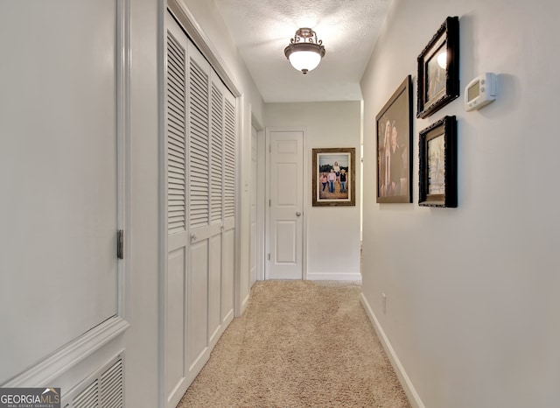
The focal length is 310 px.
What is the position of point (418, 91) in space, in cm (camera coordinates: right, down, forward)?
(73, -59, 164)

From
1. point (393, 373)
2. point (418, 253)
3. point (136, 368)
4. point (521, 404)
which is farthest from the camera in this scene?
point (393, 373)

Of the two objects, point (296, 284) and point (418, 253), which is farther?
point (296, 284)

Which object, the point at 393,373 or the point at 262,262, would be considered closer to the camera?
the point at 393,373

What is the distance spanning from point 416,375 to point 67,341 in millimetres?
1625

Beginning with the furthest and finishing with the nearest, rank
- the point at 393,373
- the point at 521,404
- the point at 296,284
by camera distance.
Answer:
the point at 296,284 > the point at 393,373 > the point at 521,404

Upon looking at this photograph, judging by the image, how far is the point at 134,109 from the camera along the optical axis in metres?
1.21

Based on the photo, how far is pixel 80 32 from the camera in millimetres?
917

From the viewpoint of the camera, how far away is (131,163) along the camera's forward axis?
1.19 metres

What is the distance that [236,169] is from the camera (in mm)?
2986

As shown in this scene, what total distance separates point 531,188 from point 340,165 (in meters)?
3.72

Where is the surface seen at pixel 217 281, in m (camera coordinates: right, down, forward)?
(-0.49, 0.61, 2.44)

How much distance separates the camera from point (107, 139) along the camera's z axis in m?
1.05

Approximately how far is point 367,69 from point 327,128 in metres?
1.29

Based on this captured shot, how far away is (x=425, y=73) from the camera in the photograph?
1561 mm

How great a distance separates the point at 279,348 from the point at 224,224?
1.07 meters

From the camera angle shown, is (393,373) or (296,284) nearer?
(393,373)

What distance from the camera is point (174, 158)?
1.67 m

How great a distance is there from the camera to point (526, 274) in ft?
2.69

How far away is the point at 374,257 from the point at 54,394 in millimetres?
2589

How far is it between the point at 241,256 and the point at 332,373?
1.37m

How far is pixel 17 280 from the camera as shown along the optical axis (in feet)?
2.35

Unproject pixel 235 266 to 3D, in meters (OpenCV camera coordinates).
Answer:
(-0.43, 0.60, 3.00)
